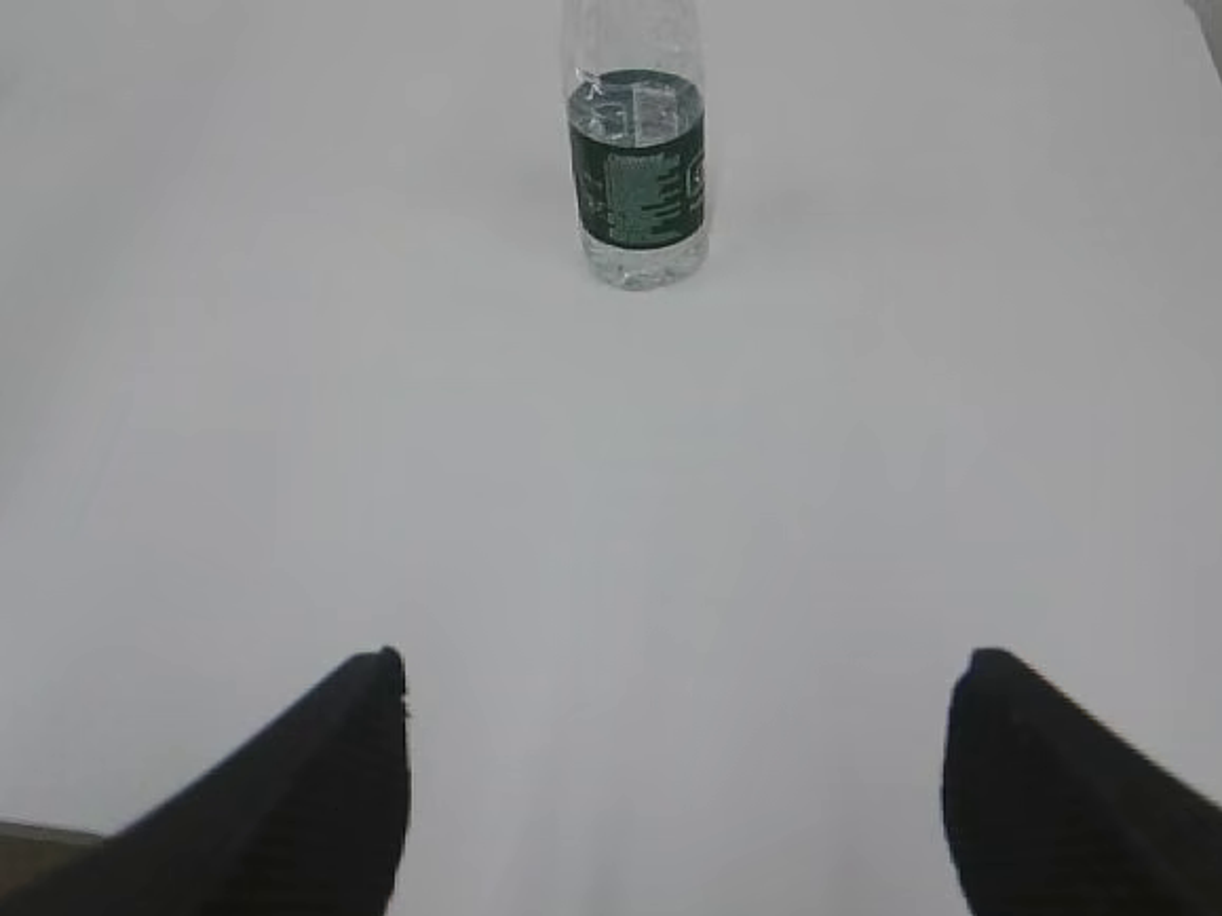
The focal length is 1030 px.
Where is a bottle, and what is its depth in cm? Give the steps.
Location: (632, 163)
Endpoints: (570, 146), (705, 143)
Size in the image = √((705 − 570)² + (146 − 143)²) = 135 px
Real size ≈ 5.6 cm
Depth = focal length × real size ÷ size in the image = 1030 × 5.6 ÷ 135 = 42.7 cm
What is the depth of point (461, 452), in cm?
43.0
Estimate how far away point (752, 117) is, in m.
0.566
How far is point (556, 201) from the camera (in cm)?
52.3
